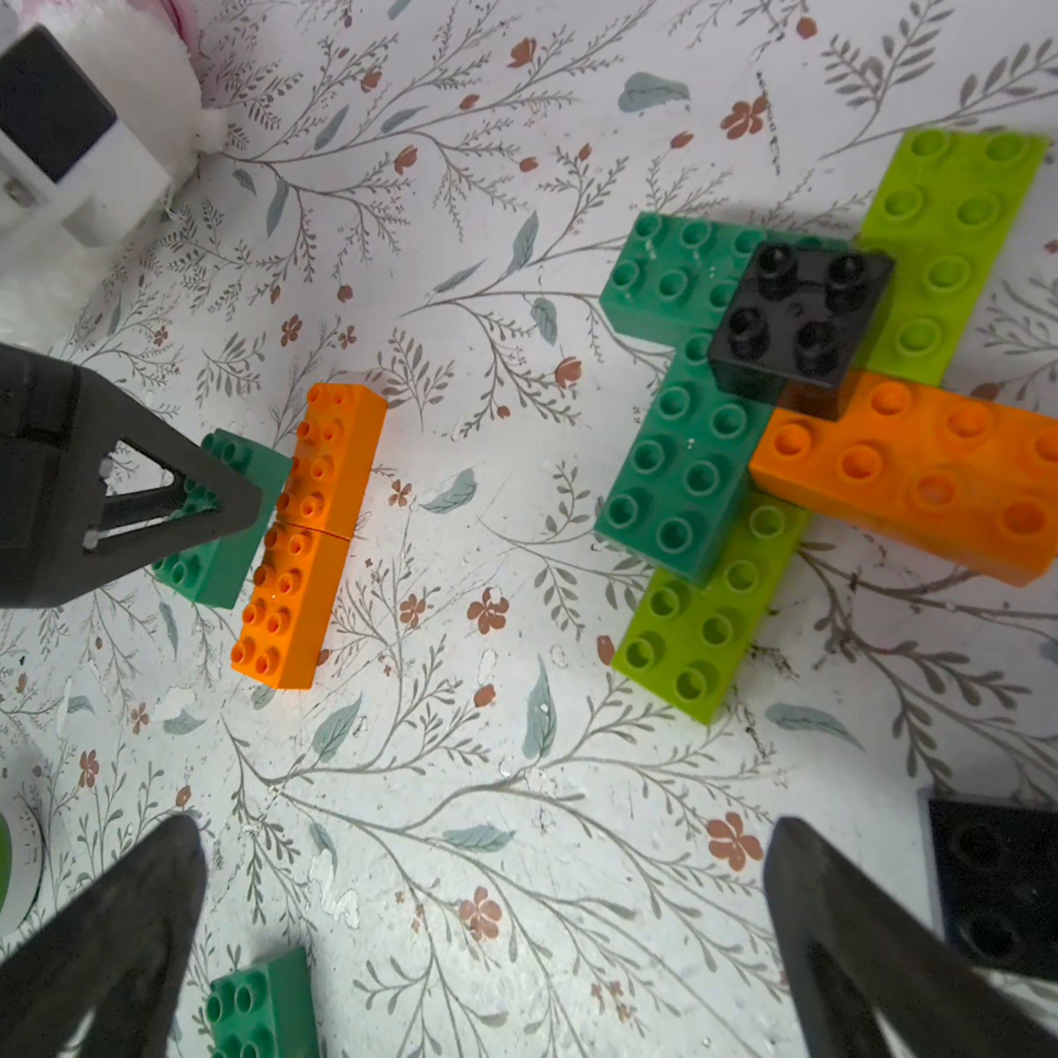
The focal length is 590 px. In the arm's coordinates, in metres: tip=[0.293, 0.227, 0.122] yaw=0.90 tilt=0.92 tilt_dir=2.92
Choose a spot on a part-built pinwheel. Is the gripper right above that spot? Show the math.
Part-built pinwheel: at (829, 395)
Where the gripper would land: (663, 800)
Offset right in the image ≈ 0.061 m
Offset up in the image ≈ 0.088 m
Image right, in the arm's axes = (cos(yaw), sin(yaw)) = (cos(0.90), sin(0.90)) = (0.622, 0.783)
Image up, in the arm's axes = (-sin(yaw), cos(yaw)) = (-0.783, 0.622)
Move = offset right × image right + offset up × image up = 0.061 × (0.622, 0.783) + 0.088 × (-0.783, 0.622) = (-0.031, 0.102) m
Target = tip + move = (0.293, 0.227) + (-0.031, 0.102) = (0.262, 0.329) m
Distance to move = √((-0.031)² + 0.102²) = 0.107 m
Lined up (within 0.02 m)? 0.107 ≥ 0.02, so no
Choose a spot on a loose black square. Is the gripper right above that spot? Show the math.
Loose black square: at (1031, 897)
Where the gripper would land: (663, 800)
Offset right in the image ≈ 0.083 m
Offset up in the image ≈ -0.013 m
Image right, in the arm's axes = (cos(yaw), sin(yaw)) = (cos(0.90), sin(0.90)) = (0.622, 0.783)
Image up, in the arm's axes = (-sin(yaw), cos(yaw)) = (-0.783, 0.622)
Move = offset right × image right + offset up × image up = 0.083 × (0.622, 0.783) + (-0.013) × (-0.783, 0.622) = (0.062, 0.057) m
Target = tip + move = (0.293, 0.227) + (0.062, 0.057) = (0.355, 0.284) m
Distance to move = √(0.062² + 0.057²) = 0.084 m
Lined up (within 0.02 m)? 0.084 ≥ 0.02, so no
